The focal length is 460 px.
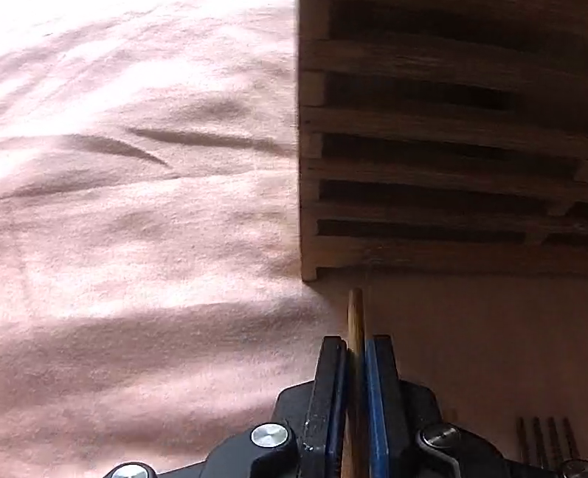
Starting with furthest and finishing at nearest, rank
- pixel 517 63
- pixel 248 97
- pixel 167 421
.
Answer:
pixel 248 97 > pixel 167 421 > pixel 517 63

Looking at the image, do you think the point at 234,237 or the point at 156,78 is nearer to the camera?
the point at 234,237

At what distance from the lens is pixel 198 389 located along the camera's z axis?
0.124 metres

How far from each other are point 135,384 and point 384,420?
7.7cm

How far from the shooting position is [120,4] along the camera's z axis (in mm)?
234

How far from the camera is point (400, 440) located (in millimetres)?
75

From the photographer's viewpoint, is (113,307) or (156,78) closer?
(113,307)

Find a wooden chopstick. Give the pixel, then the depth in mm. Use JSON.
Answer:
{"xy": [354, 317], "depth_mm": 131}

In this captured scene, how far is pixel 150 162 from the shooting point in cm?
16.7

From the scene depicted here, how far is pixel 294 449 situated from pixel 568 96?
85mm

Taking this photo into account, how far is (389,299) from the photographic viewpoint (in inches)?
5.47

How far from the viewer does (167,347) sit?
13.0 centimetres

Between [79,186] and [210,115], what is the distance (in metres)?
0.060

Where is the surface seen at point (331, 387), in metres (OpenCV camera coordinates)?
(0.007, 0.032, 0.093)

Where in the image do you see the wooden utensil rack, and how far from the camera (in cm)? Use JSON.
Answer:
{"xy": [520, 117], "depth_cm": 8.1}

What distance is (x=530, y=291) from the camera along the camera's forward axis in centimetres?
14.0

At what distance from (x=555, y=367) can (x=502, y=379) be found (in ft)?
0.067

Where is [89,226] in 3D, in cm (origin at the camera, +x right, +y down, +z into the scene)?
(-7.3, -0.4, 15.1)

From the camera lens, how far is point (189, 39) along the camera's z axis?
20.9 cm

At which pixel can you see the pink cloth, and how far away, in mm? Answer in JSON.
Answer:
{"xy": [77, 156], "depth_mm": 169}
